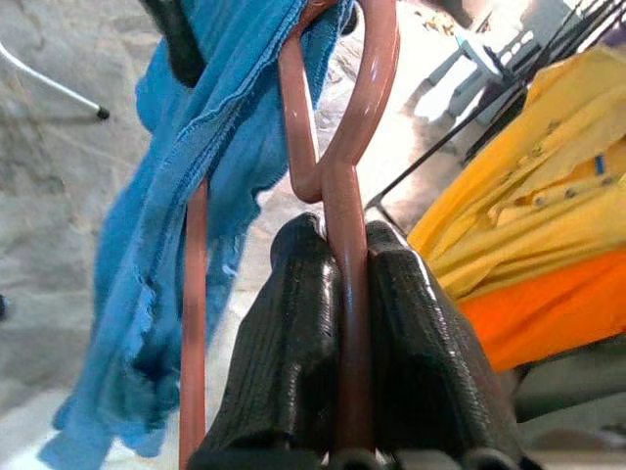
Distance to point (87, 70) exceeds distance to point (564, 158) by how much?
The distance from the camera to point (87, 70) minus the distance to point (564, 158) comes out to 450 millimeters.

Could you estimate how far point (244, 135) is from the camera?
Point (244, 135) sits 142 millimeters from the camera.

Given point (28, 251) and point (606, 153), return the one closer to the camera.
Between point (28, 251) and point (606, 153), the one closer to the camera is point (606, 153).

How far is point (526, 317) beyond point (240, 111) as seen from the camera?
Taking point (240, 111) as the reference, point (526, 317) is farther away by 475 millimeters.

